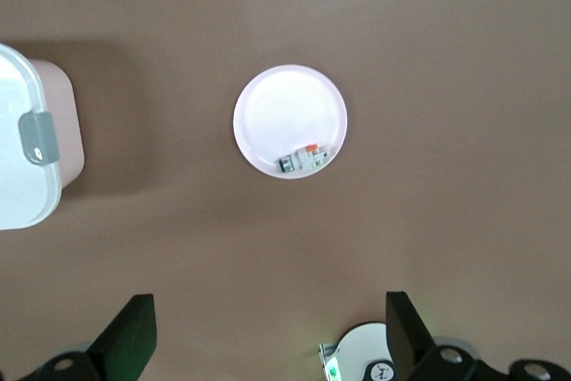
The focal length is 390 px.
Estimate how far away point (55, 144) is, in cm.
49.4
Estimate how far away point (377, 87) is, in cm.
64.3
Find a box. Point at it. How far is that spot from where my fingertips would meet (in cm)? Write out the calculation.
Where the fingertips would meet: pixel (271, 300), depth: about 16.4 cm
Box: pixel (10, 146), depth: about 48.3 cm
Forward = object depth - fingertip depth = 48.3 - 16.4 = 31.9 cm
Right of the fingertips: about -34.6 cm
Down from the fingertips: about -7.4 cm
Distance = sqrt(forward^2 + right^2 + down^2) = sqrt(31.9^2 + (-34.6)^2 + (-7.4)^2) = 47.6 cm
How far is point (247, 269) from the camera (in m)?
0.709
